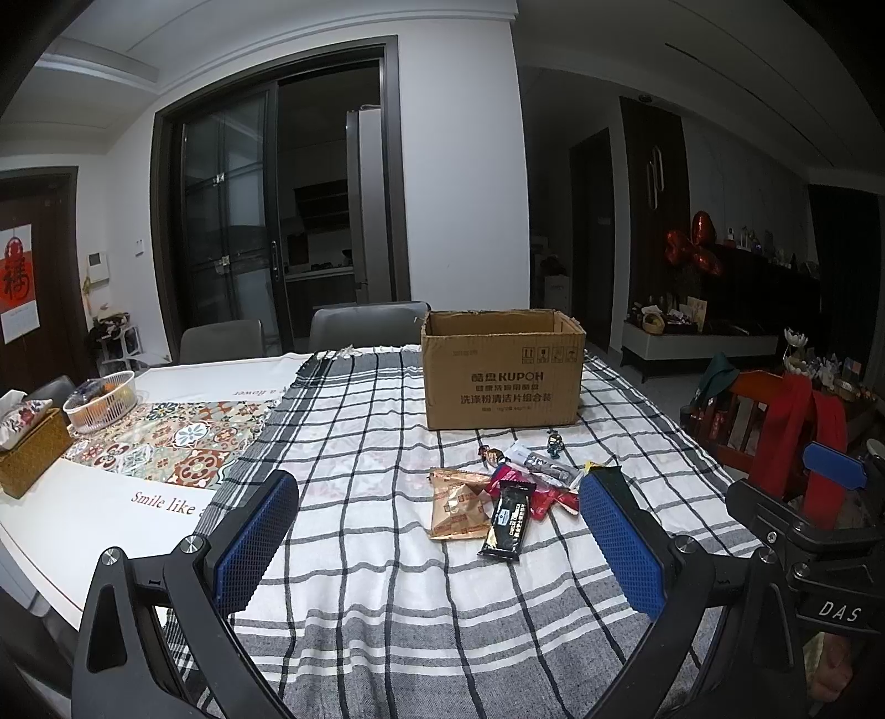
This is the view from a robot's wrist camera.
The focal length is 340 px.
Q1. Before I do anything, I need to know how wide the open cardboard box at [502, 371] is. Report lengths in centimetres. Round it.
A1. around 23 cm

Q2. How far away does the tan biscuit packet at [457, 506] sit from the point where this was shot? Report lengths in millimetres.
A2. around 324 mm

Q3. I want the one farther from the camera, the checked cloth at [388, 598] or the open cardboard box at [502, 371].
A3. the open cardboard box

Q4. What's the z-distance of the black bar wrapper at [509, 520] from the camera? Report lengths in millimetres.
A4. around 312 mm

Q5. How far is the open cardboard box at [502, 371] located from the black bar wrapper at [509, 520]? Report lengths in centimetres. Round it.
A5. around 21 cm

